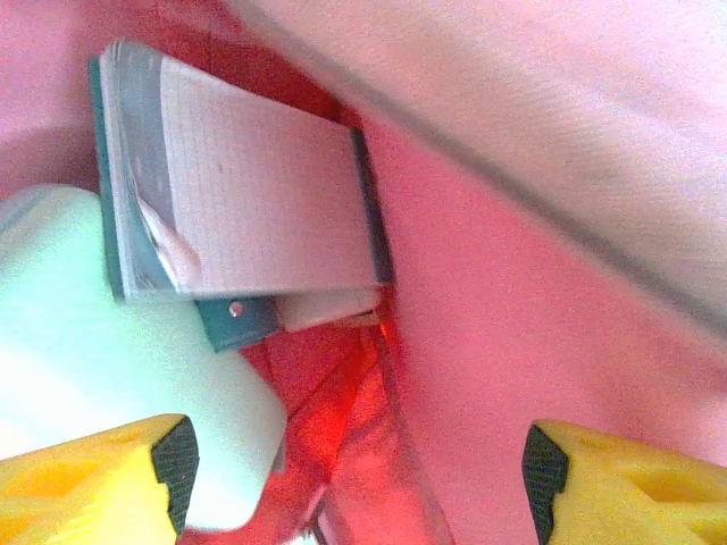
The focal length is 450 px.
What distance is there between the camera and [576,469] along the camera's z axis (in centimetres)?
7.3

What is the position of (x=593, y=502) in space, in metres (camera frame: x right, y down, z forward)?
(0.037, 0.035, 0.068)

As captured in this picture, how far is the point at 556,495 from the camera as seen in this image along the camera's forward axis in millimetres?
81

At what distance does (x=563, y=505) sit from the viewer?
0.254 feet

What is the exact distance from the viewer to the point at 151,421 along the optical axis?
8.7 centimetres

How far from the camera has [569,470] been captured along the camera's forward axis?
7.5 cm

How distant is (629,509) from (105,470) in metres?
0.076

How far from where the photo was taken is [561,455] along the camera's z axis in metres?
0.078

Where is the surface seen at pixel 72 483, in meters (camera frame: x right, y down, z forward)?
(-0.047, 0.034, 0.073)

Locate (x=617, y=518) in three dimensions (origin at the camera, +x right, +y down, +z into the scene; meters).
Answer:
(0.037, 0.034, 0.062)

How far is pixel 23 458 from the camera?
7.1 centimetres

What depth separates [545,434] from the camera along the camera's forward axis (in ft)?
0.278

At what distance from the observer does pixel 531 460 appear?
9.2 cm
